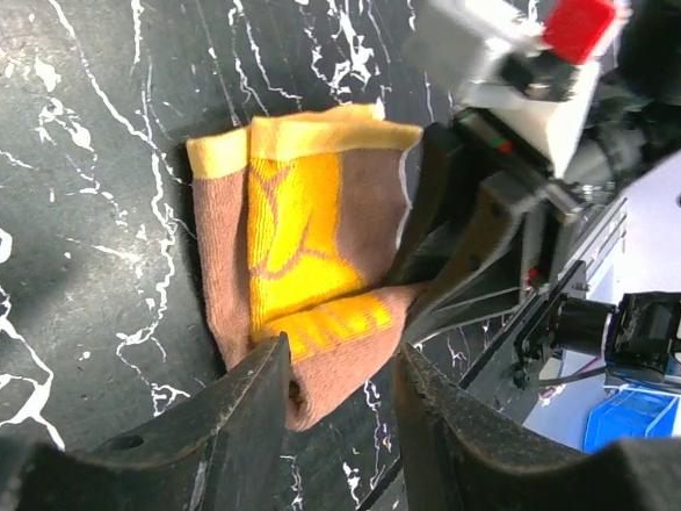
Ignoring sideways offset, the cloth at (309, 232) is ahead of the fingertips along the approach axis by 9.9 cm.
In the photo, the cloth at (309, 232) is found to the left of the gripper.
